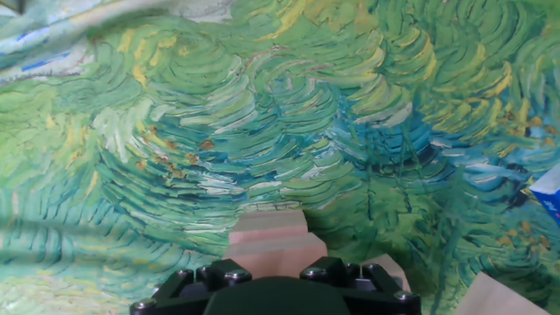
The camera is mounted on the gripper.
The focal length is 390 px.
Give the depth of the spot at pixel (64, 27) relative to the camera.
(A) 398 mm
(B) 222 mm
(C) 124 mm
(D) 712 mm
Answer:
(A)
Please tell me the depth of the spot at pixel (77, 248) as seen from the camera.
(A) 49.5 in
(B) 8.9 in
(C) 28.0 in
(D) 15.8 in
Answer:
(D)
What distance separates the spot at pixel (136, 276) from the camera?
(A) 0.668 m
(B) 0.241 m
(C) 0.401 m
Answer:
(C)
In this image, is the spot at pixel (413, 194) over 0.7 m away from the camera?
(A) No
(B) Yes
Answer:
(A)
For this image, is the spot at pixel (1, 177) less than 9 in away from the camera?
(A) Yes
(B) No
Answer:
(B)
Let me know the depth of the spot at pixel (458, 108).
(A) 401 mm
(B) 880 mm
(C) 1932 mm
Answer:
(A)
